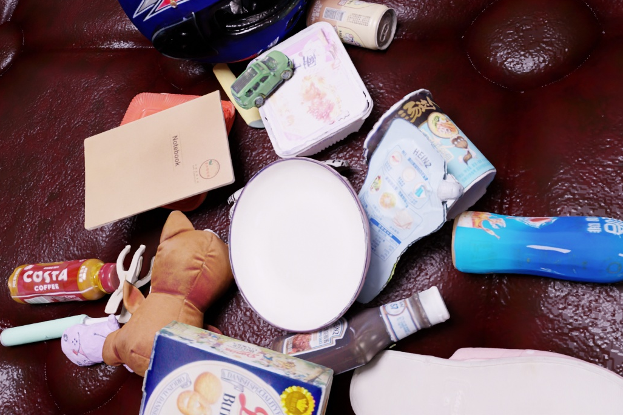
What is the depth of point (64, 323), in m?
0.76
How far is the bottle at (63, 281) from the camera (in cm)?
78.1
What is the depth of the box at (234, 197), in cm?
69.5
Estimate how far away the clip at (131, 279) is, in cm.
73.3
